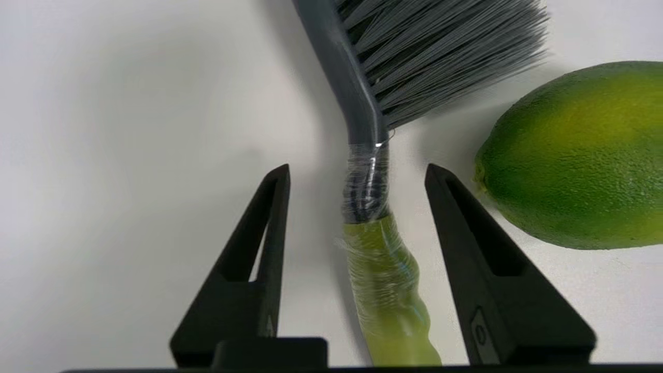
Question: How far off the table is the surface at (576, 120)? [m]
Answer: 0.058 meters.

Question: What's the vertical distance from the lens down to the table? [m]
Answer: 0.163 meters.

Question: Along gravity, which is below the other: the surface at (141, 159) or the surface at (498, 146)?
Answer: The surface at (141, 159).

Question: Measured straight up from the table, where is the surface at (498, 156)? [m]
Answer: 0.044 meters.

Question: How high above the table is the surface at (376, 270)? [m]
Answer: 0.017 meters.

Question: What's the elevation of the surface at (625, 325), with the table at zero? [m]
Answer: 0.000 meters.

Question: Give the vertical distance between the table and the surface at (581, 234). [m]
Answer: 0.053 meters.

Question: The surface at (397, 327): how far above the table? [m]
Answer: 0.015 meters.

